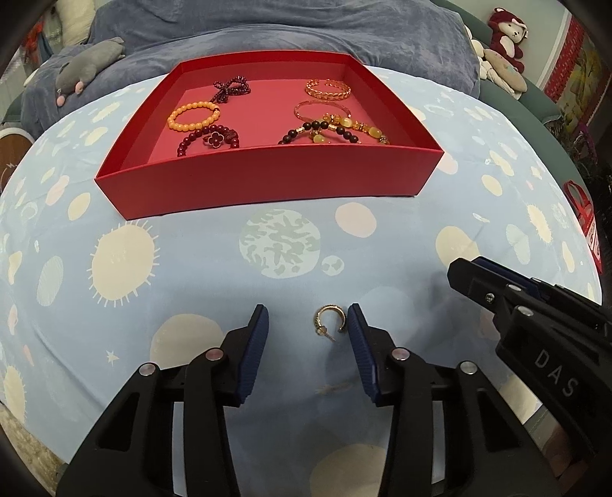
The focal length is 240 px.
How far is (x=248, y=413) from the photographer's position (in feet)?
0.317

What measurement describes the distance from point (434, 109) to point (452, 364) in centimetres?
35.9

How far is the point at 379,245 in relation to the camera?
15.3 centimetres

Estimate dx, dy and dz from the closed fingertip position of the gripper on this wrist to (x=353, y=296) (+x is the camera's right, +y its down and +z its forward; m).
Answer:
(0.028, -0.006, 0.004)

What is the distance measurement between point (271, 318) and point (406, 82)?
46.6 cm

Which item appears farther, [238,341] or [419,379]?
[238,341]

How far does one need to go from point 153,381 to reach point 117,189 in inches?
4.89

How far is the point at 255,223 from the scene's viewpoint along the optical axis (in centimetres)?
15.2

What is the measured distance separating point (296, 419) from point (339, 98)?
315 mm

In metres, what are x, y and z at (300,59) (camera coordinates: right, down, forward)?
(-0.008, -0.259, 0.247)

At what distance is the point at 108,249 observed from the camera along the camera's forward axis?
0.130 meters

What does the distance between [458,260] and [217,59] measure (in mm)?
348

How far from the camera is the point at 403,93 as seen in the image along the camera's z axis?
29.8 centimetres

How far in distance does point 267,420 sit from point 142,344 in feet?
0.275

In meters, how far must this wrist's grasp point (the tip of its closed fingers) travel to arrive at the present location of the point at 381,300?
0.045

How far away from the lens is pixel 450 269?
12.0 centimetres

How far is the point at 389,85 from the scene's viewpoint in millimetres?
311

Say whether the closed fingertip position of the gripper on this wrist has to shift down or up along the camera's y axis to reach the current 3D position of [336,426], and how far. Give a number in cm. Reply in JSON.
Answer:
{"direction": "down", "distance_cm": 5.9}

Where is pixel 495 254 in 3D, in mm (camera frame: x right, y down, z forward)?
(168, 5, 159)

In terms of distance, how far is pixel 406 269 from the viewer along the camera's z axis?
5.73 inches

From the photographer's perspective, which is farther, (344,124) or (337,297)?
(344,124)

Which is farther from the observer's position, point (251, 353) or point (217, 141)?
point (217, 141)

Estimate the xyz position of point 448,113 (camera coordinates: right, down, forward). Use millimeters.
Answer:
(236, -224, 290)

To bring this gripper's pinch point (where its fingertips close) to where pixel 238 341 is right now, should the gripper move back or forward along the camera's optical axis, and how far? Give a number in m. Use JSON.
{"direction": "back", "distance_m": 0.045}

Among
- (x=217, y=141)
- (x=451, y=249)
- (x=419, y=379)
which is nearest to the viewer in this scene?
(x=419, y=379)

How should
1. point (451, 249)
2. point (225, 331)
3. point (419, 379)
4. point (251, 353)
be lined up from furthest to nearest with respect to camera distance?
point (451, 249), point (225, 331), point (251, 353), point (419, 379)

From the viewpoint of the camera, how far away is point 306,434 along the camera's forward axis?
0.094 m
